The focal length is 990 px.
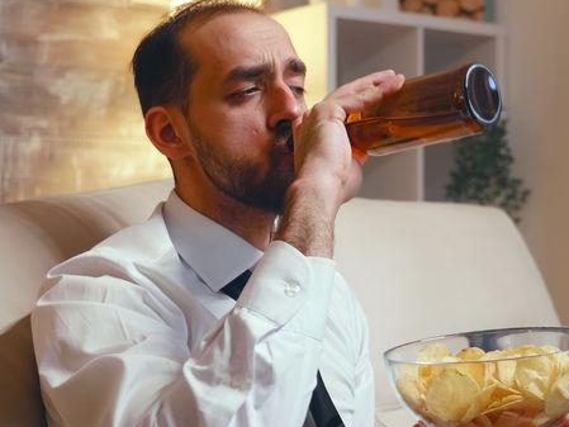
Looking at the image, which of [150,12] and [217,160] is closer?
[217,160]

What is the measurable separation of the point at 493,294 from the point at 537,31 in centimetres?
125

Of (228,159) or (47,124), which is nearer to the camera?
(228,159)

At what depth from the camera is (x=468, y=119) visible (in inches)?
43.8

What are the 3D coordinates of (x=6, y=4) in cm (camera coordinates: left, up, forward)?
(63, 48, 226)

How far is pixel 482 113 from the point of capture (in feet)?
3.67

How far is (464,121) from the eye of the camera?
1.12 m

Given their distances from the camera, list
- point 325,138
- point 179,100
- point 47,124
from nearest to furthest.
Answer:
1. point 325,138
2. point 179,100
3. point 47,124

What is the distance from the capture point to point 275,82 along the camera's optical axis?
136cm

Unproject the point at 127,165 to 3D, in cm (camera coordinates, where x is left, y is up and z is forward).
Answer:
(39, 12, 246)

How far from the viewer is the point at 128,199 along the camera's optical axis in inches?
59.8

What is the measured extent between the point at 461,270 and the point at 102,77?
102cm

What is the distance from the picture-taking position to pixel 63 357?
3.64 ft

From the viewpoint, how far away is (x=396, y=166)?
9.02ft

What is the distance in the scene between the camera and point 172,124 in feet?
4.70

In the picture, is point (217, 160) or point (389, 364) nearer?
point (389, 364)

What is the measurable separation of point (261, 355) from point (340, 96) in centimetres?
36

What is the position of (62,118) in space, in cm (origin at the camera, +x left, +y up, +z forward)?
(52, 22, 235)

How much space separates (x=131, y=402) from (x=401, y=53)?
183 cm

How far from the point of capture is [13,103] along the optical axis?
2267 millimetres

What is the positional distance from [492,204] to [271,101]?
1729 mm

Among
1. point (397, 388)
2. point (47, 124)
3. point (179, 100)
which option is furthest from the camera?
point (47, 124)

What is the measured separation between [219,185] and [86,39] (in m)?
1.18
